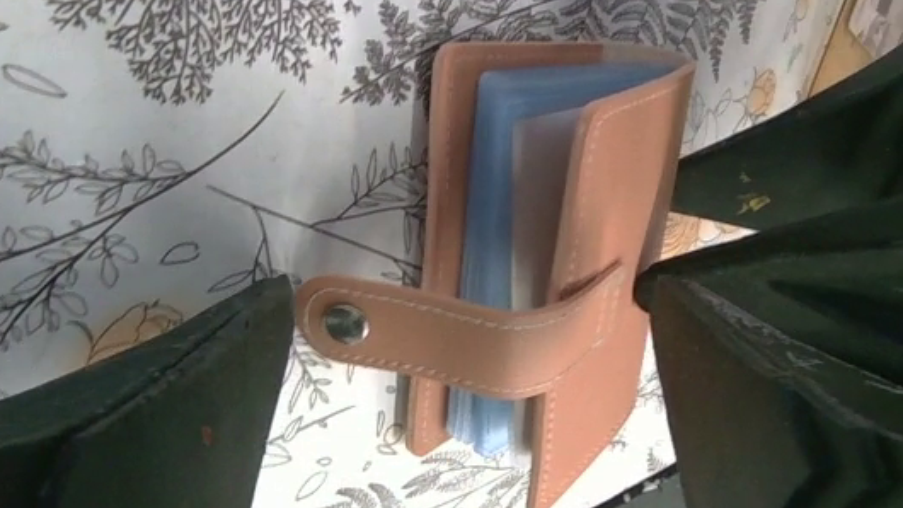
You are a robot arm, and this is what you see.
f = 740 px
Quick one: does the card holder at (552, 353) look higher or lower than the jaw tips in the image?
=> lower
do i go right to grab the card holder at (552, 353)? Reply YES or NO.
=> YES
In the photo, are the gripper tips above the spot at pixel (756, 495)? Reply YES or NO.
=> YES
